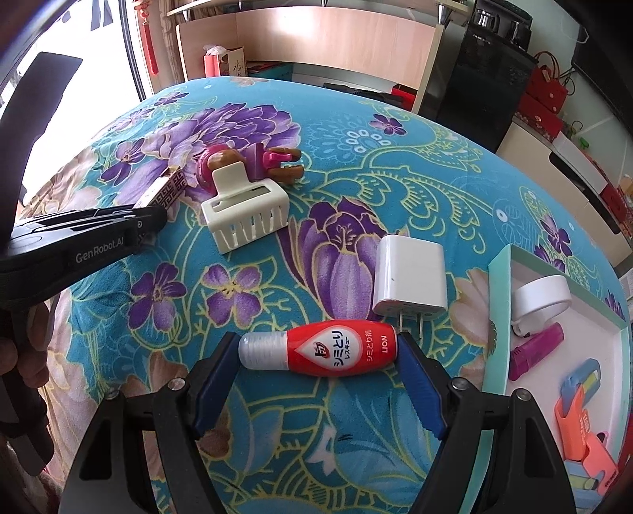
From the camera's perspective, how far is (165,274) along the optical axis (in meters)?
0.139

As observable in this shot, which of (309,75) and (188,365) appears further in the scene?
(309,75)

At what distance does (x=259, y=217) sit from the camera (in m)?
0.140

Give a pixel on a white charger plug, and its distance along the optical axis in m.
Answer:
[410, 277], 0.124 m

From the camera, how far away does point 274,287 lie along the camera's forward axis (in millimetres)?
143

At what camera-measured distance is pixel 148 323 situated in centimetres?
12.1

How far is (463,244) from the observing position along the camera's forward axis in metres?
0.167

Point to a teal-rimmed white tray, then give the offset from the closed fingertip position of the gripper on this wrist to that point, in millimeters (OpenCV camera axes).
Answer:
[499, 316], offset (117, -8, -8)

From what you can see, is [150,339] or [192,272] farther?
[192,272]

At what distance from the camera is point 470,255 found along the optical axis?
16.3 cm

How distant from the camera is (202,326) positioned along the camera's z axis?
12.6cm

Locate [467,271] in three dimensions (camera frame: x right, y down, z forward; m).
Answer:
(0.114, -0.001, 0.156)

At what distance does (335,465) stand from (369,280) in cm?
11.1

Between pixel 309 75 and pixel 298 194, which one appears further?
pixel 309 75

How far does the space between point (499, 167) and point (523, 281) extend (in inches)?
6.73

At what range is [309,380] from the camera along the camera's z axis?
11.7cm

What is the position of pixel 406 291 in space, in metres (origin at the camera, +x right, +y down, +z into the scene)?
(0.048, 0.010, 0.121)

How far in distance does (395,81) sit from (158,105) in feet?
3.914

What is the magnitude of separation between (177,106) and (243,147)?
8.18 inches

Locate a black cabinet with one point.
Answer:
(487, 63)
